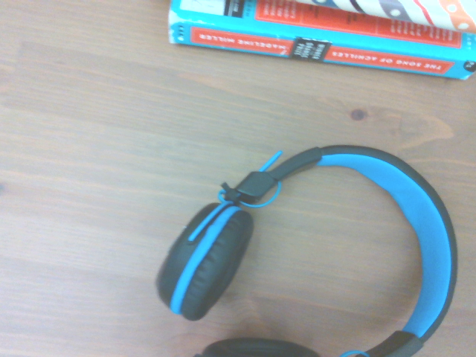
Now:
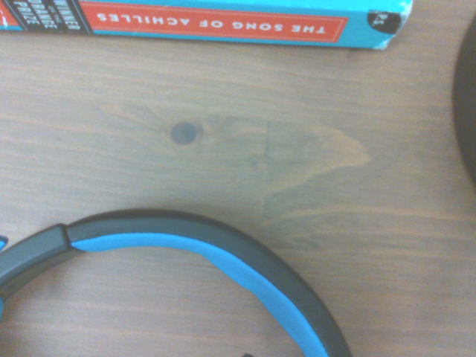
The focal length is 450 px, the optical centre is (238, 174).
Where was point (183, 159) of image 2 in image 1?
[356, 128]
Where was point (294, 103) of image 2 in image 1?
[415, 103]
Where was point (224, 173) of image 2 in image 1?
[377, 137]
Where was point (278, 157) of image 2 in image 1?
[406, 131]
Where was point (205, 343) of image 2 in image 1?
[364, 222]
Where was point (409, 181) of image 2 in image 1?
[474, 149]
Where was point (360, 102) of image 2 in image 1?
[450, 105]
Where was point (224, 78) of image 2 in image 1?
[380, 88]
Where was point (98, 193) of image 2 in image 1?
[312, 142]
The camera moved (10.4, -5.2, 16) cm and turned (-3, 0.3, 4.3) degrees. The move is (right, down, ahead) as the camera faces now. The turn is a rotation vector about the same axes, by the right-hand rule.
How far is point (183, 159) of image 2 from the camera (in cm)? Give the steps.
Same point in image 1: (356, 128)
Lens distortion: small
Without the rotation = (356, 128) rotated by (3, -0.3, -4.3) degrees = (350, 95)
Disparity in x = 350 - 183 = 167 px
Pixels from centre = 350 - 238 = 112 px
Depth = (focal length × move right - pixels from centre × move ahead) / disparity = (450 × 10.4 - 112 × 16) / 167 = (4680 - 1792) / 167 = 2888 / 167 = 17.3 cm
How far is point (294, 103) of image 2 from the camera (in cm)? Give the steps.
Same point in image 1: (415, 103)
Lens distortion: small
Without the rotation = (415, 103) rotated by (3, -0.3, -4.3) degrees = (407, 66)
Disparity in x = 407 - 294 = 113 px
Pixels from centre = 407 - 238 = 169 px
Depth = (focal length × move right - pixels from centre × move ahead) / disparity = (450 × 10.4 - 169 × 16) / 113 = (4680 - 2704) / 113 = 1976 / 113 = 17.5 cm
